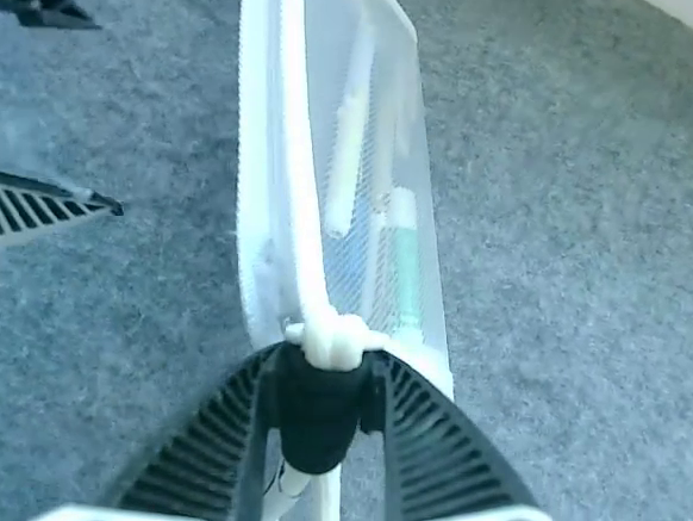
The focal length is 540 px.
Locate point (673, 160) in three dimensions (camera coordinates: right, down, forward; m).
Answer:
(0.218, -0.067, 0.354)

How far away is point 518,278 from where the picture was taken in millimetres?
282

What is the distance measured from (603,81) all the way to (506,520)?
1.207 feet

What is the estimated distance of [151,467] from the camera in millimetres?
83

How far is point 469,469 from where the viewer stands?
8.6 cm

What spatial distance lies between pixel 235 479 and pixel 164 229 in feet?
0.583

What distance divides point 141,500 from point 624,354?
270 mm

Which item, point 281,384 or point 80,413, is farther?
point 80,413

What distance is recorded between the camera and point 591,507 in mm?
243

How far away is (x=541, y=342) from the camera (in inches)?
10.65

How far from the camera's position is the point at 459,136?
310 mm

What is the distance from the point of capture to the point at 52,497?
195mm

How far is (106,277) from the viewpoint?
23.0 cm

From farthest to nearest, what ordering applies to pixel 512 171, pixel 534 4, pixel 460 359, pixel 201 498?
pixel 534 4, pixel 512 171, pixel 460 359, pixel 201 498

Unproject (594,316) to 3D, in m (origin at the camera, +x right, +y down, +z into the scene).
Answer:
(0.133, 0.030, 0.286)

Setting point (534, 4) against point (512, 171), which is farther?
point (534, 4)

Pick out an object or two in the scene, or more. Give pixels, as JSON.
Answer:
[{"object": "green-and-white stick", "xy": [401, 267]}, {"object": "pouch", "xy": [320, 183]}, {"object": "white pen", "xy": [349, 147]}]

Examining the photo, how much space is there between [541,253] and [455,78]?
0.396 feet
